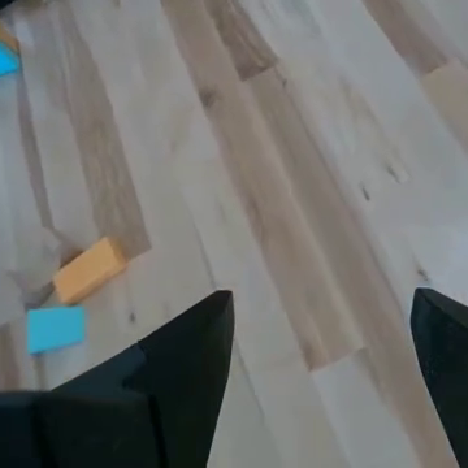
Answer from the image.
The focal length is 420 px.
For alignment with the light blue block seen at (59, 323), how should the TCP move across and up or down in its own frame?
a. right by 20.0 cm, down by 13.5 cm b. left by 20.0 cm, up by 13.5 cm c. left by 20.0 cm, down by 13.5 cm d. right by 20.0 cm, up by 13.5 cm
c. left by 20.0 cm, down by 13.5 cm
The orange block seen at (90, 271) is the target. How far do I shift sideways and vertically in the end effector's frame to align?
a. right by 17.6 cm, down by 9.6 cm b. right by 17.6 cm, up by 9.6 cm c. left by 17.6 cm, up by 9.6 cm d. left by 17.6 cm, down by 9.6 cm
d. left by 17.6 cm, down by 9.6 cm
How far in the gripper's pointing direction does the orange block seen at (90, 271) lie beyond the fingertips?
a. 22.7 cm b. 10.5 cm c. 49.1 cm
a. 22.7 cm
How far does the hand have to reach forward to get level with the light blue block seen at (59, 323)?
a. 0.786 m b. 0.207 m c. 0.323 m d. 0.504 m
b. 0.207 m
